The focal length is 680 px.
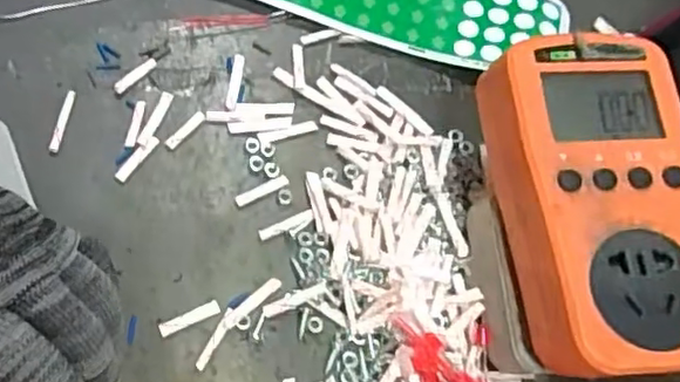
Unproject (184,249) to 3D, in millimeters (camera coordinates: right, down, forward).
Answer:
(-70, 26, 303)

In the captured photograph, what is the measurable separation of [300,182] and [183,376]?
103mm

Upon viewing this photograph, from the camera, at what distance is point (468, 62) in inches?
14.36

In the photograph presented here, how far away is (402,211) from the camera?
32.3 centimetres

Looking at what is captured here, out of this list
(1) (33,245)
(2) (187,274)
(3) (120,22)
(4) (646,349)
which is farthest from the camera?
(3) (120,22)

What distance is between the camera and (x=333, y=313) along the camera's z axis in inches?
12.15

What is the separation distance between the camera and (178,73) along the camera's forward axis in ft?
1.086

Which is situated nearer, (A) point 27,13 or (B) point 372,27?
(A) point 27,13

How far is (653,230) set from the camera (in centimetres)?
27.7

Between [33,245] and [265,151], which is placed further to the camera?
[265,151]

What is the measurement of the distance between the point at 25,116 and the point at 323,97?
145 mm

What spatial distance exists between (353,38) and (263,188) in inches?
3.82

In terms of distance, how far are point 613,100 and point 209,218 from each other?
17.2 centimetres

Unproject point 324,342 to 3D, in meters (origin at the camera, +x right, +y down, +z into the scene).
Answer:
(-0.008, 0.066, 0.305)

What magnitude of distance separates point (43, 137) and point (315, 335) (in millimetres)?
154

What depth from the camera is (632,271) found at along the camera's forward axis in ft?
0.890

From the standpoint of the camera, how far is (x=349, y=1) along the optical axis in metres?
0.366

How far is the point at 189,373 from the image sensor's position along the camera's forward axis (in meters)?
0.287

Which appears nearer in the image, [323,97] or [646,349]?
[646,349]

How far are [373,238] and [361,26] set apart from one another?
0.117 metres

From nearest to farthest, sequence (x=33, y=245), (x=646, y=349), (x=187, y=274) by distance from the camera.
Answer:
(x=33, y=245) → (x=646, y=349) → (x=187, y=274)

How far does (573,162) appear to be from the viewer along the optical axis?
276mm

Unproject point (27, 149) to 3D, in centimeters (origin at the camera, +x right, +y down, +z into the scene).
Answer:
(-14.4, -1.9, 29.7)
